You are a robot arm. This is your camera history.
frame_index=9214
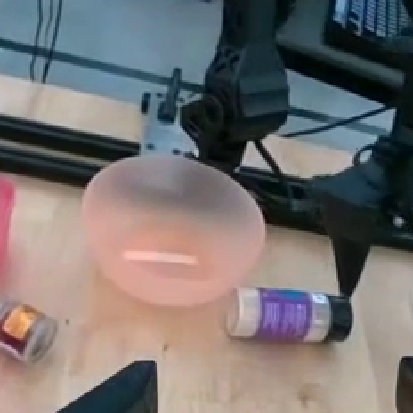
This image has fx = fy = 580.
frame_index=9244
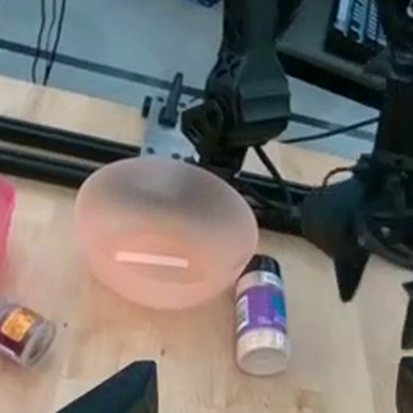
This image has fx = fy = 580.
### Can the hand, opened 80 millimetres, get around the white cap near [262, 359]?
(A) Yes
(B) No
(A)

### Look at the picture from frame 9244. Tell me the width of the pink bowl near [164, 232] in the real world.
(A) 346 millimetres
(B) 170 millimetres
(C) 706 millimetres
(B)

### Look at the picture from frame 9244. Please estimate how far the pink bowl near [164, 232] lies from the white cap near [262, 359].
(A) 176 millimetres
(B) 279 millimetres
(A)

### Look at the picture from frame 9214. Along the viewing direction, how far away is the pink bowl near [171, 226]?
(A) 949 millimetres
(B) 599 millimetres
(B)

